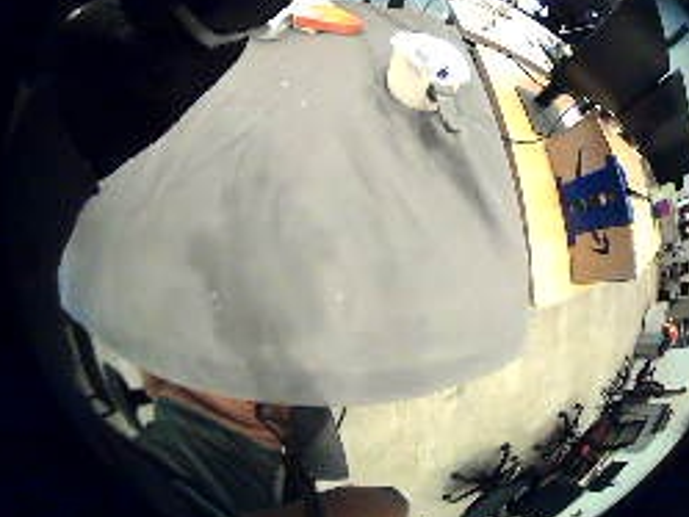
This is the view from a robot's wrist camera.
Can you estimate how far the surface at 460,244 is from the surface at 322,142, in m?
0.237 m
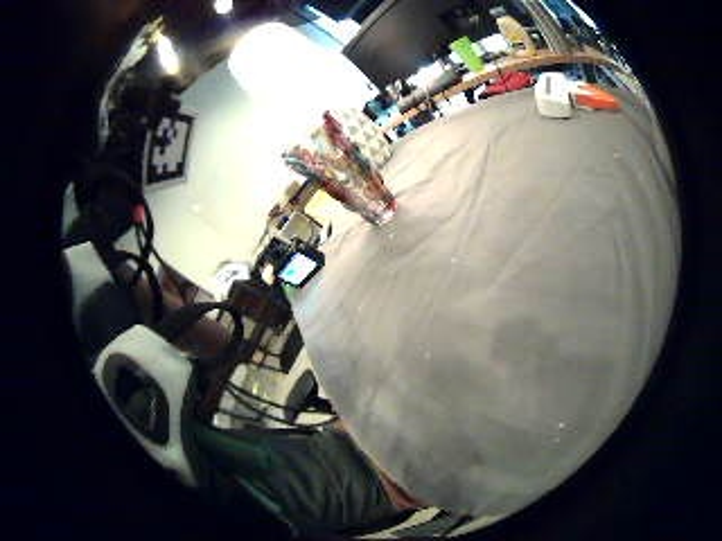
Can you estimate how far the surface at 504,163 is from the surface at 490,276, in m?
0.206 m
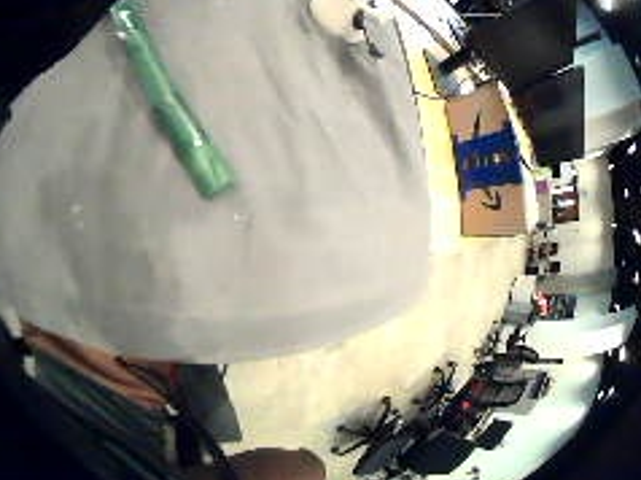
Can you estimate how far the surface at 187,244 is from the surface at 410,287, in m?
0.298 m
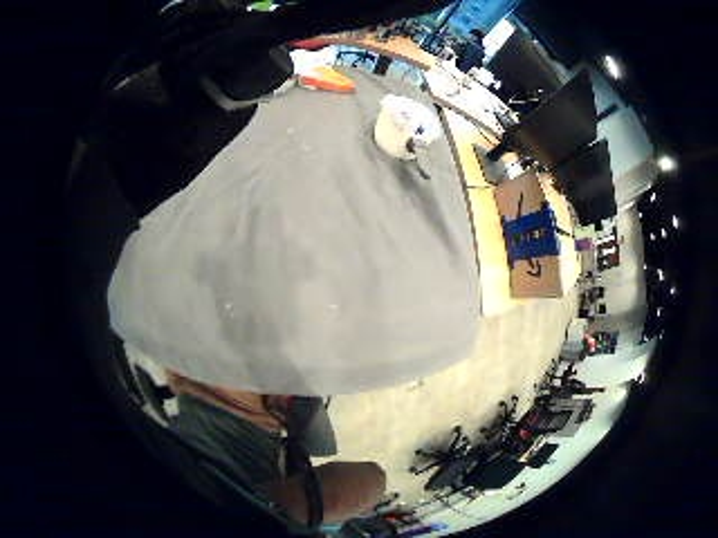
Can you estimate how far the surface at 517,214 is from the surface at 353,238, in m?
0.506 m
